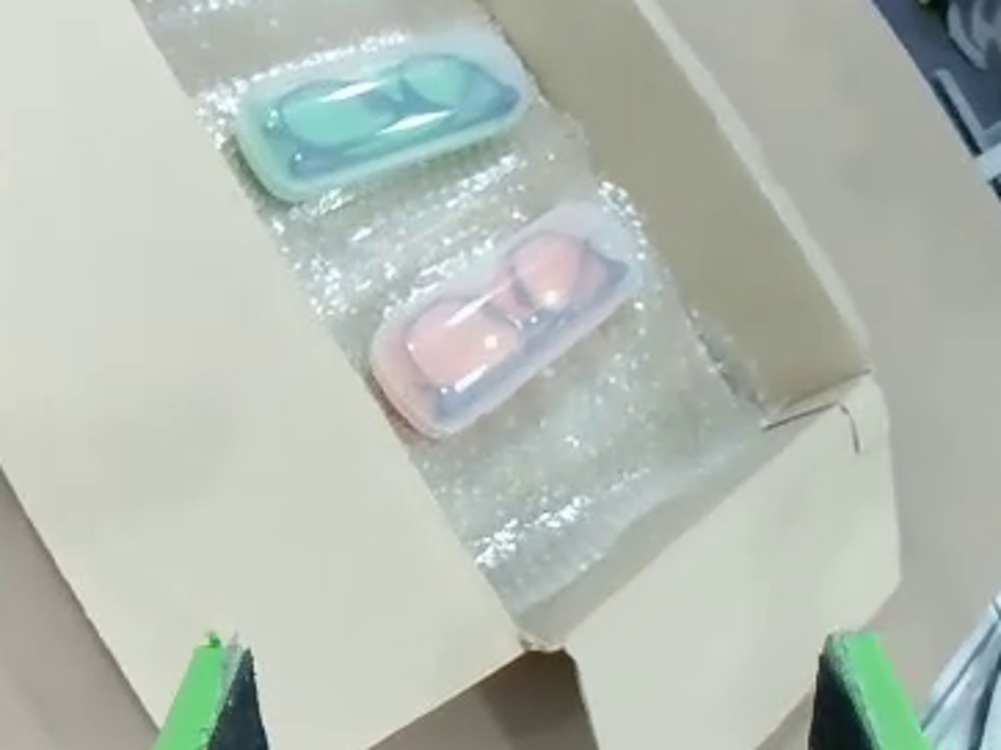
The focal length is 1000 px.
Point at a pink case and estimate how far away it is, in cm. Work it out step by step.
Location: (461, 346)
Edge pixels: (475, 265), (542, 366)
Apparent size = √((542 - 475)² + (366 - 265)²) = 121 px
Physical size ≈ 6.0 cm
Depth = focal length × physical size / apparent size = 1000 × 6.0 / 121 = 49.6 cm
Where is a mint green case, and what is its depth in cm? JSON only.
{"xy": [351, 122], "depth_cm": 46.6}
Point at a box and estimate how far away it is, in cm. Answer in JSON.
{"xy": [175, 426], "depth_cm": 34.0}
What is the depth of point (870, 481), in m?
0.489
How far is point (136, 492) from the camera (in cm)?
33.7
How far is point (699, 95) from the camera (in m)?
0.503
